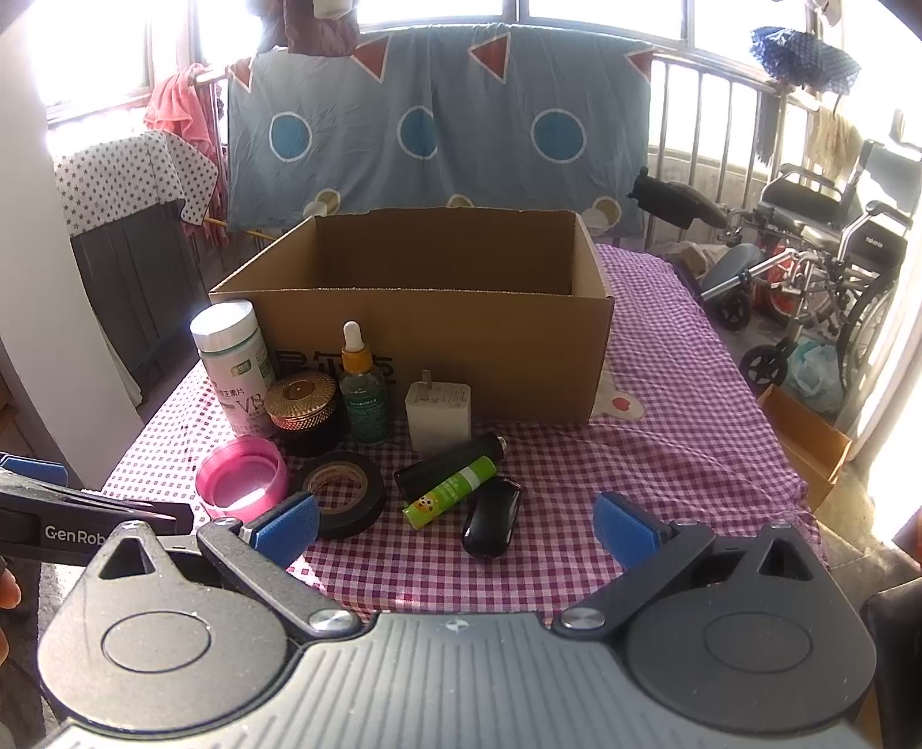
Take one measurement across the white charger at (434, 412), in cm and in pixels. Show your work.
Real size ≈ 4.2 cm
Edges: (407, 413), (471, 412)
Size in pixels = √((471 - 407)² + (413 - 412)²) = 64 px
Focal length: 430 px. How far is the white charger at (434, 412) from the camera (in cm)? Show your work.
Distance = focal length × real size / size in pixels = 430 × 4.2 / 64 = 28.2 cm
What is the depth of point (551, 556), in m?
0.237
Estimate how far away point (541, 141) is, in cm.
136.2
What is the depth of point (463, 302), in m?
0.269
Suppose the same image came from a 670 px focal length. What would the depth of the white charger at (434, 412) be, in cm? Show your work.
Distance = focal length × real size / size in pixels = 670 × 4.2 / 64 = 44.0 cm
